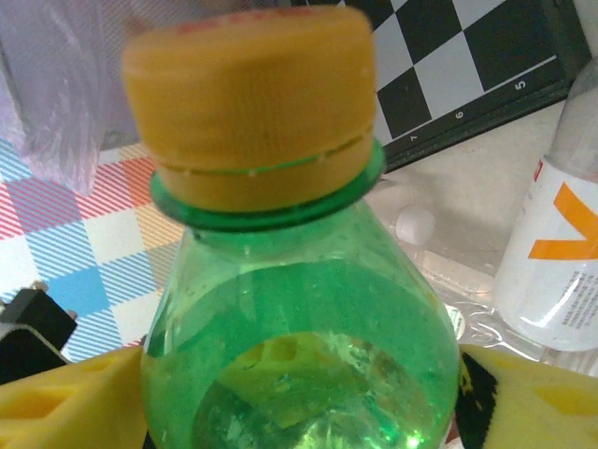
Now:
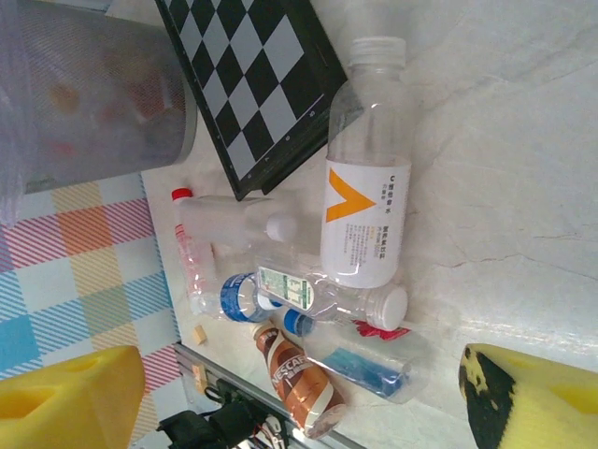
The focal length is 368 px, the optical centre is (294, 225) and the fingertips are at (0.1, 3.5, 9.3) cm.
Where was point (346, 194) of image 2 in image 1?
[587, 229]
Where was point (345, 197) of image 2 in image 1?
[583, 234]
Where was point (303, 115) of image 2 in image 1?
[500, 85]
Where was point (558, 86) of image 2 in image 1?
out of view
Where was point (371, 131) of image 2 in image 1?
out of view
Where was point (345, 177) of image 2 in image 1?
[591, 204]
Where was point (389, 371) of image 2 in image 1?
out of view
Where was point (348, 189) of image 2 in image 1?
[594, 224]
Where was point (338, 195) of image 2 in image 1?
[569, 227]
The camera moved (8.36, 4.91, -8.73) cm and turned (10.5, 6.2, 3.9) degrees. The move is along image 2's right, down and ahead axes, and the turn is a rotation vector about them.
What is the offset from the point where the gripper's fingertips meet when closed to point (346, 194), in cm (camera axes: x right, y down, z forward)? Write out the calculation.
In image 1: (587, 229)
Lens distortion: small
Corrected for the turn = (587, 229) rotated by (-10.5, -6.2, -3.9) degrees = (532, 277)
Parallax in x = 532 - 346 = 186 px
Pixels from centre = 532 - 294 = 238 px
Depth = (focal length × move right - pixels from centre × move ahead) / parallax = (368 × 8.36 - 238 × (-8.73)) / 186 = (3076.48 - (-2077.74)) / 186 = 5154.22 / 186 = 27.7 cm
Right of the camera = (x - centre x) × depth / focal length = (346 - 294) × 27.7 / 368 = 3.9 cm
Down from the camera = (y - centre y) × depth / focal length = (194 - 225) × 27.7 / 368 = -2.3 cm
Offset = (right, down, depth) - fingertips = (3.9, -2.3, 27.7) - (0.1, 3.5, 9.3) = (3.8, -5.8, 18.4) cm
Between the fingers? no
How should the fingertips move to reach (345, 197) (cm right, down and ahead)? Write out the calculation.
In image 1: (583, 234)
Lens distortion: small
Corrected for the turn = (583, 234) rotated by (-10.5, -6.2, -3.9) degrees = (529, 282)
Parallax in x = 529 - 345 = 184 px
Pixels from centre = 529 - 294 = 235 px
Depth = (focal length × move right - pixels from centre × move ahead) / parallax = (368 × 8.36 - 235 × (-8.73)) / 184 = (3076.48 - (-2051.55)) / 184 = 5128.03 / 184 = 27.9 cm
Right of the camera = (x - centre x) × depth / focal length = (345 - 294) × 27.9 / 368 = 3.9 cm
Down from the camera = (y - centre y) × depth / focal length = (197 - 225) × 27.9 / 368 = -2.1 cm
Offset = (right, down, depth) - fingertips = (3.9, -2.1, 27.9) - (0.1, 3.5, 9.3) = (3.8, -5.6, 18.6) cm
Between the fingers? no
